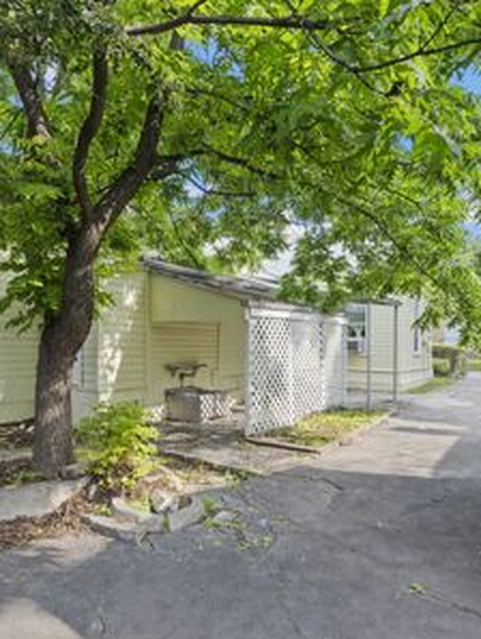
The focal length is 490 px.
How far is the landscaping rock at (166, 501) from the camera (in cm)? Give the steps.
Edges: (148, 500), (180, 500)
Actual span ≈ 31.9 cm
Span in the image = 180 − 148 = 32 px
Depth = focal length × actual span / span in the image = 490 × 31.9 / 32 = 488.5 cm
